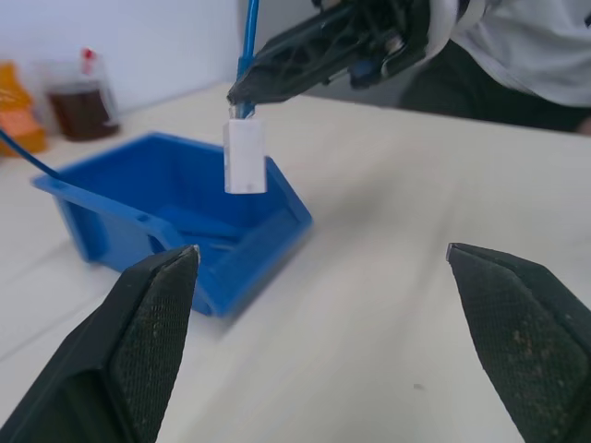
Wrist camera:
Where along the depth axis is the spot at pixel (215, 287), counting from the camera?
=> 9.2 inches.
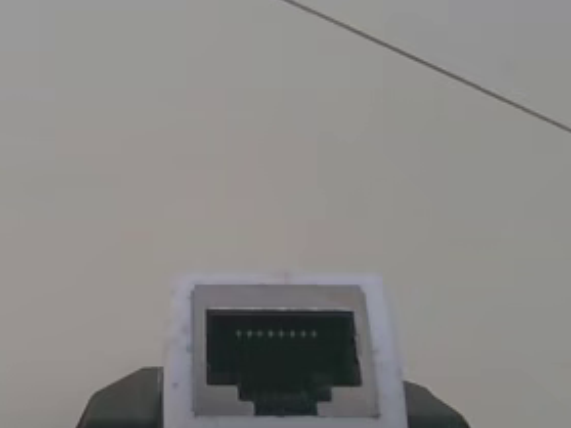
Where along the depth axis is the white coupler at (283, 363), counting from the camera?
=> 2.8 inches.
